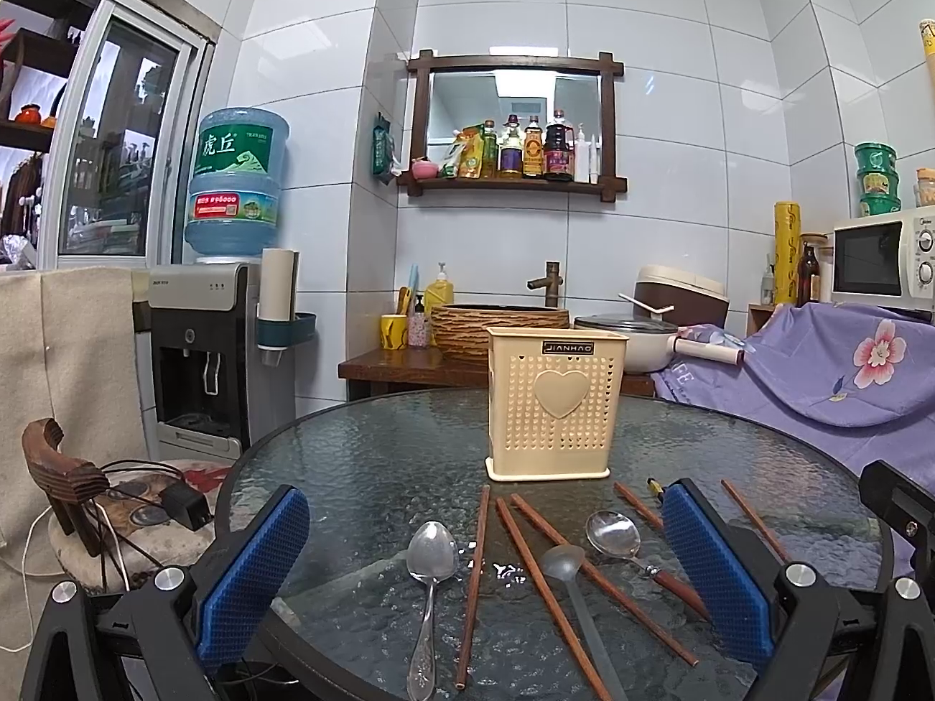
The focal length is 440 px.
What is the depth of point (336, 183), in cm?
109.1
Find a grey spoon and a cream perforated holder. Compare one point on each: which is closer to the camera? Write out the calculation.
Grey spoon: at (561, 564), depth: about 28.7 cm
Cream perforated holder: at (553, 382), depth: about 43.7 cm
Compare the depths: 28.7 < 43.7
Answer: grey spoon
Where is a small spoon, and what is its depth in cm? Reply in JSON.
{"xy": [434, 547], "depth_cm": 28.7}
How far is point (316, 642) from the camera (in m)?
0.207
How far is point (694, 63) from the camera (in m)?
1.280
